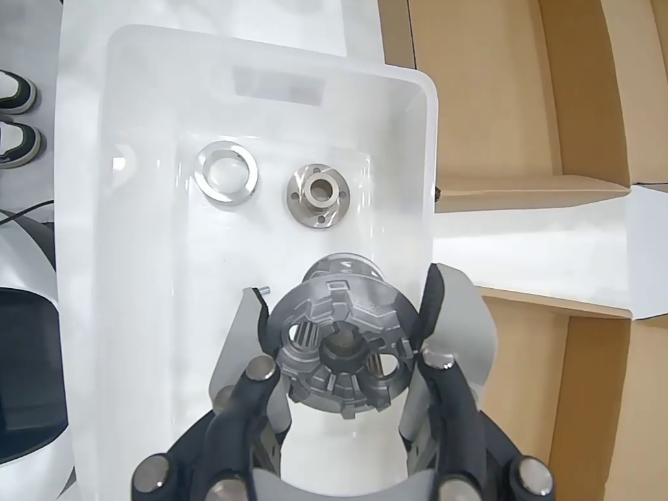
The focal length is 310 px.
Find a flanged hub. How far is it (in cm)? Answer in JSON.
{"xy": [320, 191], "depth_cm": 28.2}
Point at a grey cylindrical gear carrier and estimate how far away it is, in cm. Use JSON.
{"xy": [344, 348], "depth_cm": 11.6}
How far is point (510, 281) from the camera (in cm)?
33.3
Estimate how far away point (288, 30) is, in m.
0.29
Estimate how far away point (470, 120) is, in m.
0.33
